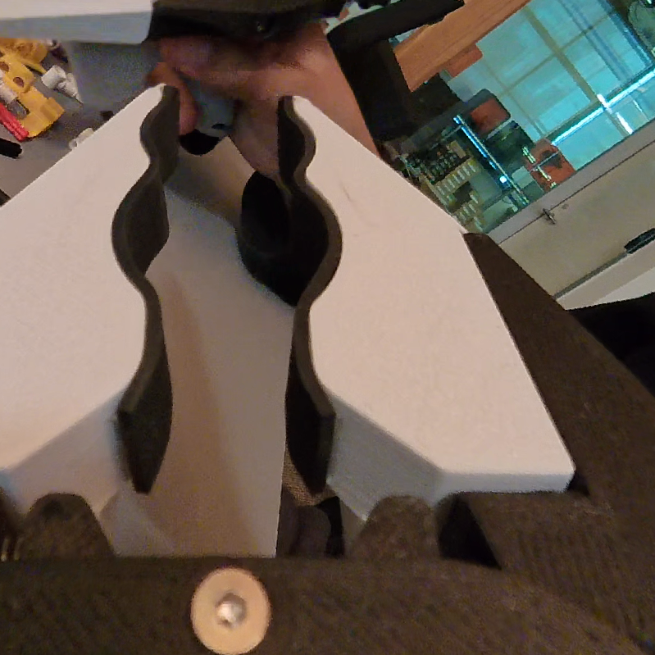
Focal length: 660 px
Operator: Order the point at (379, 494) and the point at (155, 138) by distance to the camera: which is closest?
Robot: point at (379, 494)
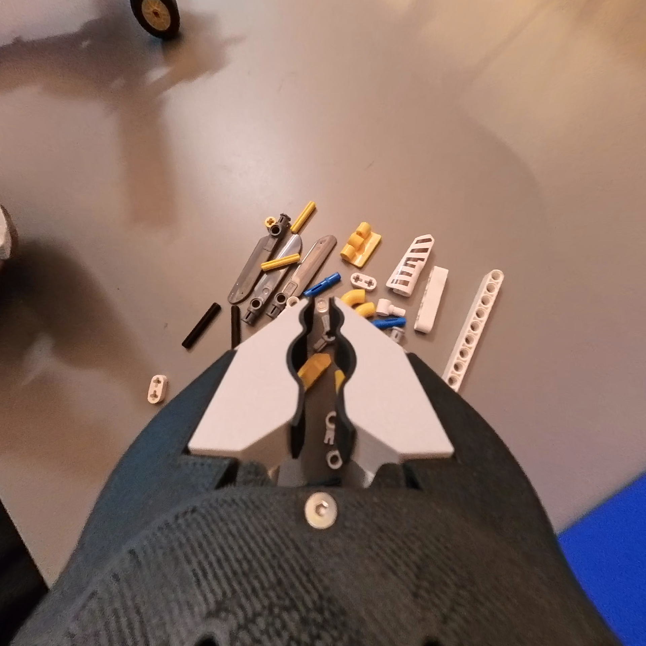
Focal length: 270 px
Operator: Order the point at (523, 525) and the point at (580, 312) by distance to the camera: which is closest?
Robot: point at (523, 525)
